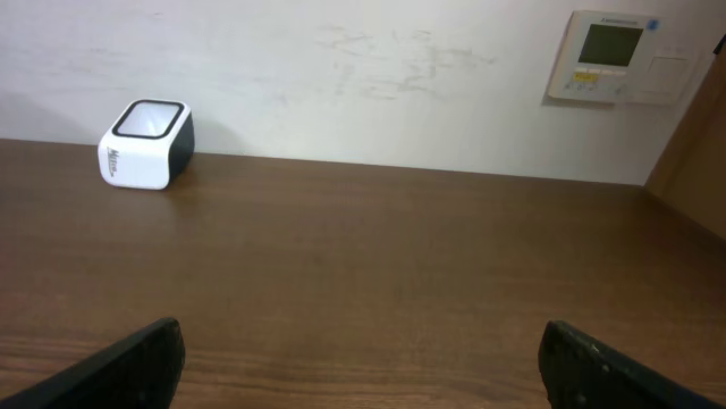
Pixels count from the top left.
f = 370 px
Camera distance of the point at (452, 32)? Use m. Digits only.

0.555

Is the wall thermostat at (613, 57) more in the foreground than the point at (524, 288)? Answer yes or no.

No.

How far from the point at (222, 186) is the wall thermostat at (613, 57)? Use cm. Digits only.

64.0

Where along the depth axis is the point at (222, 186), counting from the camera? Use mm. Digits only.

521

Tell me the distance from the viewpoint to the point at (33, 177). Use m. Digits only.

0.490

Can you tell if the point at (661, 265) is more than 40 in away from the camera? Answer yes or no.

No.

